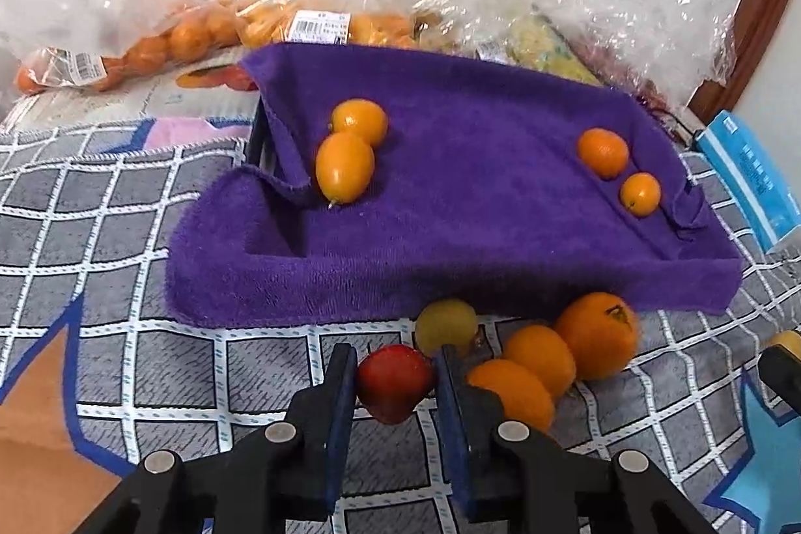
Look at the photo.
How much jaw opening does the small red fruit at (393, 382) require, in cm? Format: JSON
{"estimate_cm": 2.1}

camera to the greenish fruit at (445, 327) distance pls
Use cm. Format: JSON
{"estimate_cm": 16.3}

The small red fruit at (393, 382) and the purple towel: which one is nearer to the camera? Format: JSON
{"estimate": "small red fruit"}

